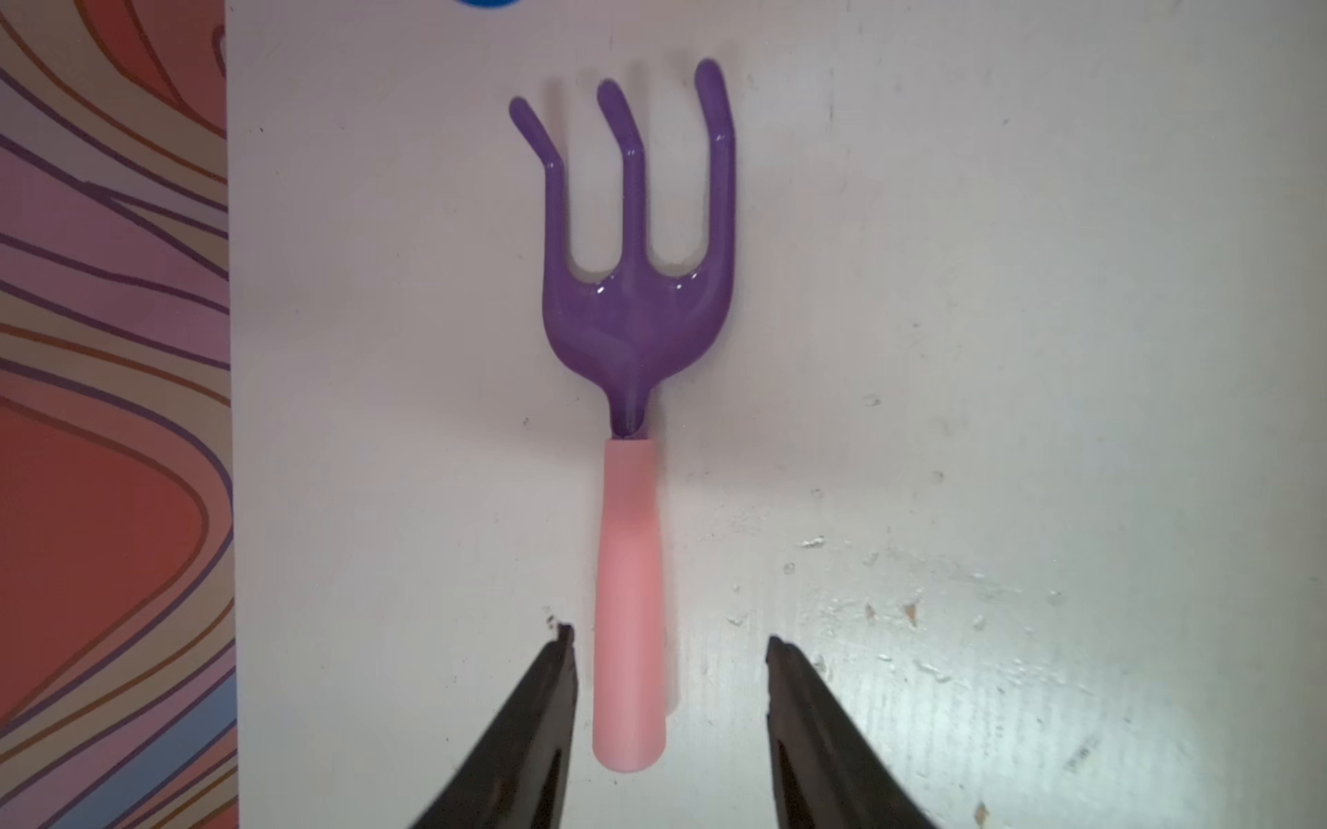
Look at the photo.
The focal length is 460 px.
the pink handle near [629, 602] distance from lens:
15.4 cm.
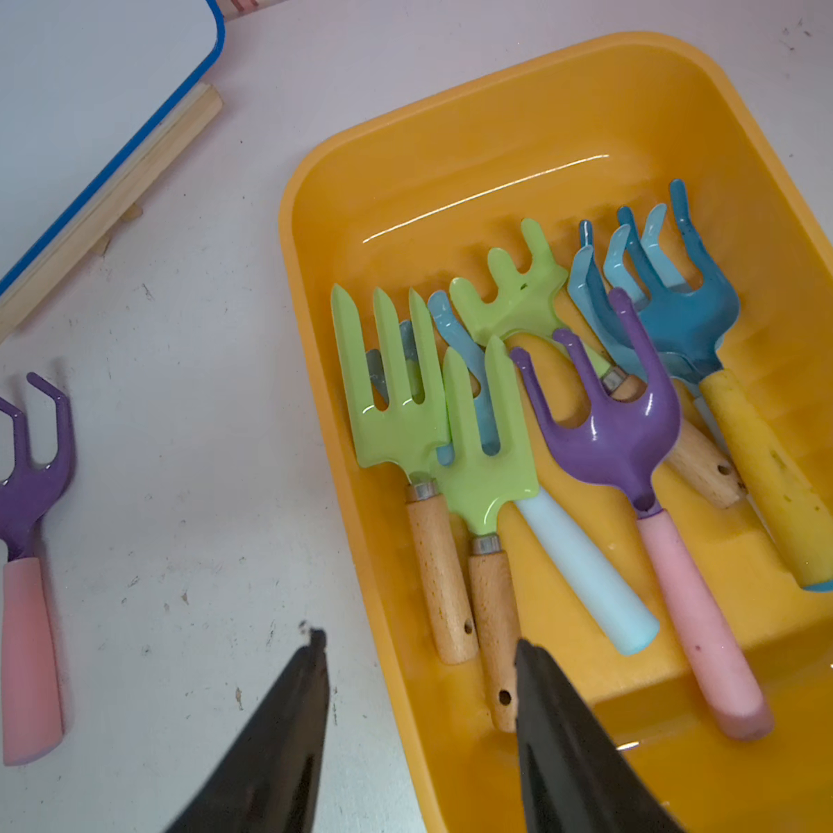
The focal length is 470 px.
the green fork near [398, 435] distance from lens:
24.8 cm.
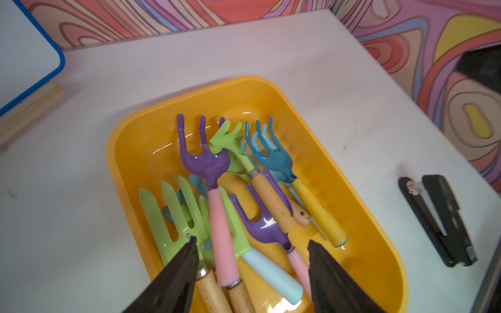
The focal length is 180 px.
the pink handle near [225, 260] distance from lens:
20.1 cm.
